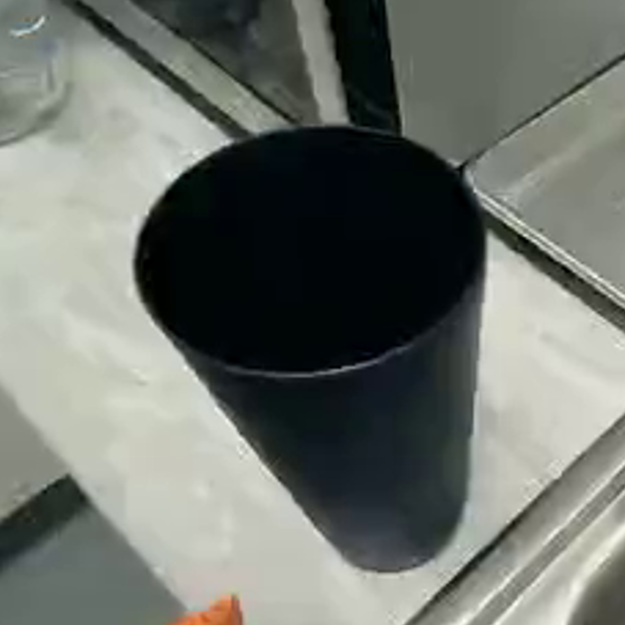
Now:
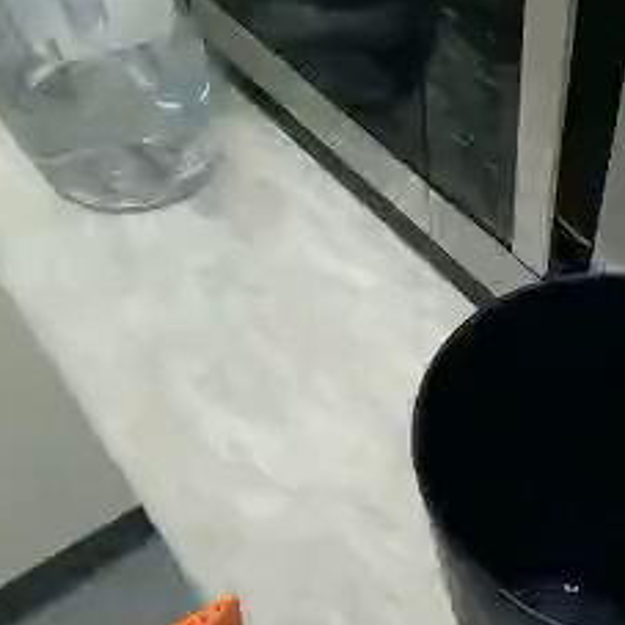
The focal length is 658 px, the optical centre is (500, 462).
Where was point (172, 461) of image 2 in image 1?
[45, 371]
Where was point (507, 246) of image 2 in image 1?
hidden
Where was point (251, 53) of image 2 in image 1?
out of view
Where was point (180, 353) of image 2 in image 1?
[47, 277]
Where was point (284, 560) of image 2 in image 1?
[154, 445]
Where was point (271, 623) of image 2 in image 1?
[144, 497]
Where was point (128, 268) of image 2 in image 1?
out of view
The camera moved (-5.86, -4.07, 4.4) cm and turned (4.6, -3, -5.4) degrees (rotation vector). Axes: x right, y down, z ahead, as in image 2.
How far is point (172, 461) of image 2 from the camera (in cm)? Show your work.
In image 1: (45, 371)
Lens distortion: small
Corrected for the turn = (45, 371) rotated by (-4.6, 3, 5.4) degrees = (106, 388)
Parallax in y = 388 − 461 = -73 px
Pixels from centre = 388 − 462 = -74 px
Depth = (focal length × move down − pixels from centre × move ahead) / parallax = (658 × (-4.07) − (-74) × 4.4) / (-73) = (-2678.06 − (-325.6)) / (-73) = -2352.46 / (-73) = 32.2 cm
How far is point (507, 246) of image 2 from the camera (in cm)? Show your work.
In image 1: hidden, so can't triangulate
Estimated depth ≈ 30.0 cm
